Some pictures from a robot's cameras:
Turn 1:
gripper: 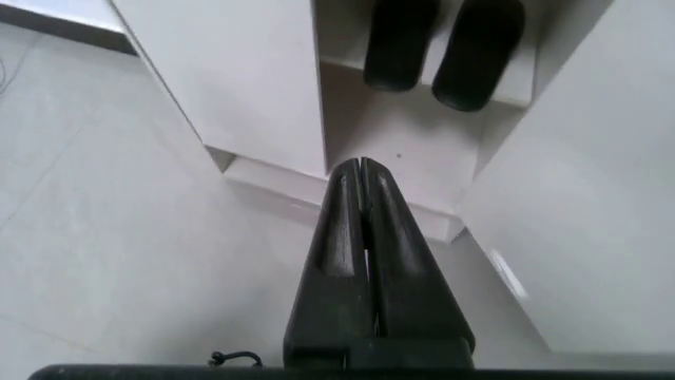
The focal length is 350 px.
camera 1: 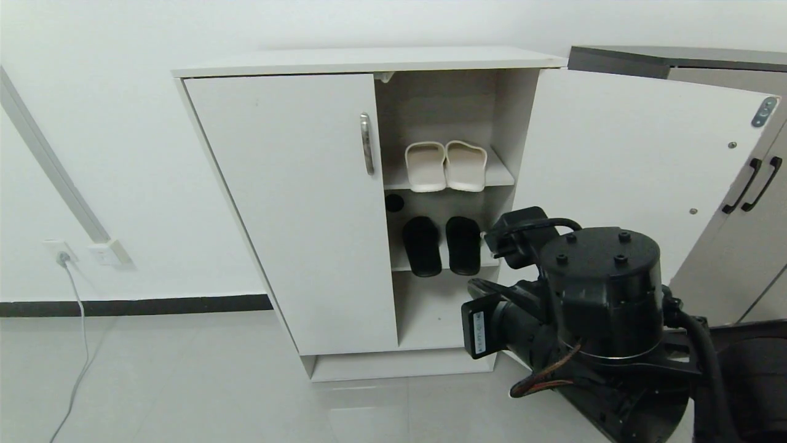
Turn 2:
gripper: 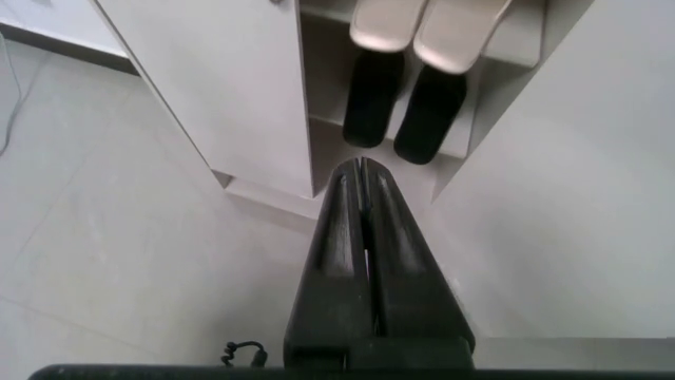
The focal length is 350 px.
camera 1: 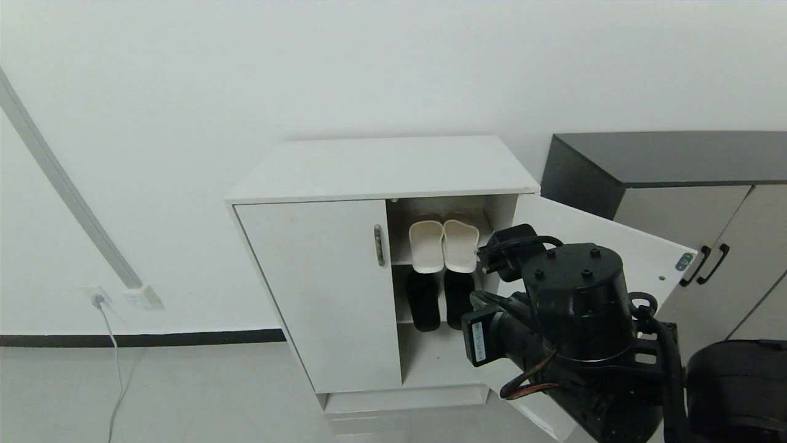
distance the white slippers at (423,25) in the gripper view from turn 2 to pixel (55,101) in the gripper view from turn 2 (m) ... 1.23
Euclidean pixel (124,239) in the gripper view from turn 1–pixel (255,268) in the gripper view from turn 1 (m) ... 0.33
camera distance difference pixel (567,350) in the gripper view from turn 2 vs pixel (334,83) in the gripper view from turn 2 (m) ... 0.15
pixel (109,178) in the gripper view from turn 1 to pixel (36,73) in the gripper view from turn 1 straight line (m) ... 0.46
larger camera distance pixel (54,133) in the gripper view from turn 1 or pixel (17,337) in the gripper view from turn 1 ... pixel (54,133) in the gripper view from turn 1
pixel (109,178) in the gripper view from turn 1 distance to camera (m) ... 0.89
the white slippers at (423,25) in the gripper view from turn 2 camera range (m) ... 0.42
